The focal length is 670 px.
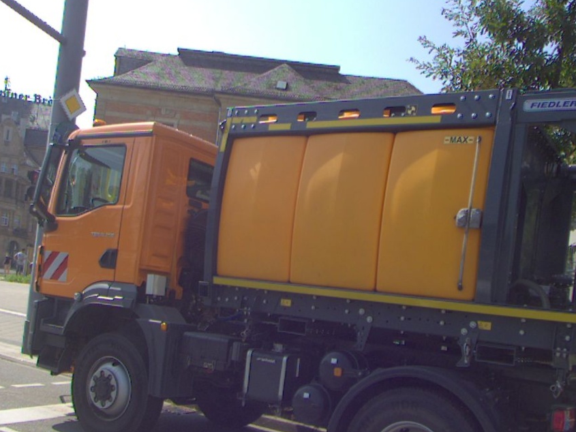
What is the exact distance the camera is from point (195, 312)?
700 centimetres

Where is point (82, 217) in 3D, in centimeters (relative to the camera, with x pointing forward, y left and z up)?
(668, 205, -2)

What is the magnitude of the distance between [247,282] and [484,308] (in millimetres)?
1915

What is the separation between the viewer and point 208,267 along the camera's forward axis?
6711 mm

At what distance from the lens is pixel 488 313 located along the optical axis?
4454 millimetres

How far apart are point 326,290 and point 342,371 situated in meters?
0.59

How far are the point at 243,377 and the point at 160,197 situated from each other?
189 centimetres

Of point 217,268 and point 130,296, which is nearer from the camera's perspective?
point 217,268

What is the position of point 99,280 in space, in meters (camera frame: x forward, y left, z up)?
(6.42, 1.82, -0.60)

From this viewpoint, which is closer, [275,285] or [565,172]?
[275,285]

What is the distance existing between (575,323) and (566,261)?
7.63ft

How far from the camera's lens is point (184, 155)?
6755 mm

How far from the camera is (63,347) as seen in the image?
6.58m

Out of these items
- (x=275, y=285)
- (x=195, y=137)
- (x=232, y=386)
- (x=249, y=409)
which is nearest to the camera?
(x=275, y=285)

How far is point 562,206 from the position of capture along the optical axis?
21.2ft

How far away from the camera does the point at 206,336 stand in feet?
18.9

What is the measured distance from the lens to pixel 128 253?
20.7ft

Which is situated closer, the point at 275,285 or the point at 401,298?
the point at 401,298

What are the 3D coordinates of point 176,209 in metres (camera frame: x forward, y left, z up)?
(6.68, 1.11, 0.06)

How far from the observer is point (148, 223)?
6.35m

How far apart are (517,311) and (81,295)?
4.06 m

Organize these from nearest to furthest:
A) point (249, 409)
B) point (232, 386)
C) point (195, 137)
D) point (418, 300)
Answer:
1. point (418, 300)
2. point (232, 386)
3. point (195, 137)
4. point (249, 409)

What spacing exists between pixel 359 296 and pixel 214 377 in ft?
5.39
